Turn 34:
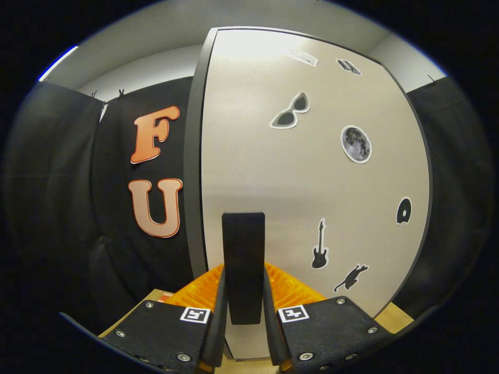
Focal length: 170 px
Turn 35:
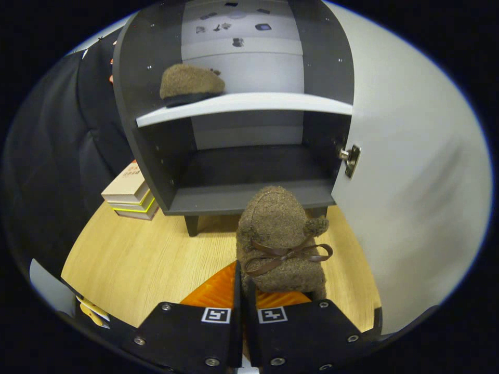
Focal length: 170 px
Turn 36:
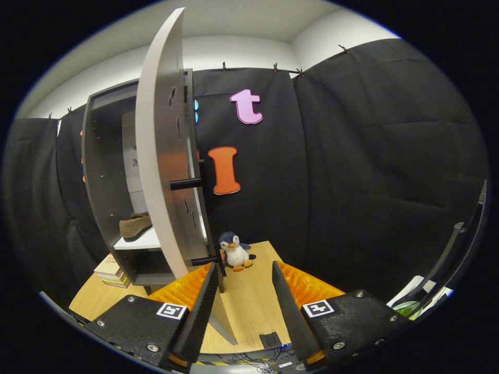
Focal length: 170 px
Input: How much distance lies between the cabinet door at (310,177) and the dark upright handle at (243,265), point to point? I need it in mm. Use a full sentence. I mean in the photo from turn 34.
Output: Between the cabinet door at (310,177) and the dark upright handle at (243,265), the distance is 108 millimetres.
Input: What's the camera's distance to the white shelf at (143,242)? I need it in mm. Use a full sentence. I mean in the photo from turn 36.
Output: In camera coordinates, the white shelf at (143,242) has a depth of 449 millimetres.
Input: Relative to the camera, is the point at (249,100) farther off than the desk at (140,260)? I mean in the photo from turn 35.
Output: nope
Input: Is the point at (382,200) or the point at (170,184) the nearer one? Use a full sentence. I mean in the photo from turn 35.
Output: Between the point at (382,200) and the point at (170,184), the lens is nearest to the point at (382,200).
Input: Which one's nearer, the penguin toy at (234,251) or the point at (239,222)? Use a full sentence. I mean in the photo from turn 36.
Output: Out of the penguin toy at (234,251) and the point at (239,222), closest to the camera is the penguin toy at (234,251).
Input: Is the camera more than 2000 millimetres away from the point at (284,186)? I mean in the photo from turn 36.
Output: nope
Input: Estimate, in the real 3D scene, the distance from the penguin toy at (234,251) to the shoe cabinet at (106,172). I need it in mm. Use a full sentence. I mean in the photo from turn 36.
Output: The penguin toy at (234,251) and the shoe cabinet at (106,172) are 686 millimetres apart.
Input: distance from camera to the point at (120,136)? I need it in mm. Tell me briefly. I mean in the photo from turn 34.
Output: The point at (120,136) is at a depth of 697 millimetres.
